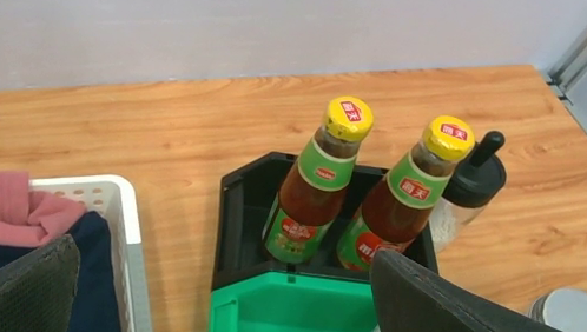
[request] Any idea how far point (47, 92) is from point (312, 281) (centimetres)? Round it. Say it as you would aloud.
[reply] thirty-seven centimetres
[request] What distance is there between point (567, 266) and point (191, 186) (centimetres)? Round it. Say it as you would aloud.
[reply] forty-one centimetres
[request] Could you check if point (47, 92) is closer to the camera than 25 centimetres? (Y/N)
[reply] N
[request] the depth at point (191, 186) (centimetres)? Round it. Say it as you would aloud.
[reply] fifty-one centimetres
[request] delta depth point (567, 266) vs point (312, 281) (centimetres)? Round it. Say it as you would aloud.
[reply] eighteen centimetres
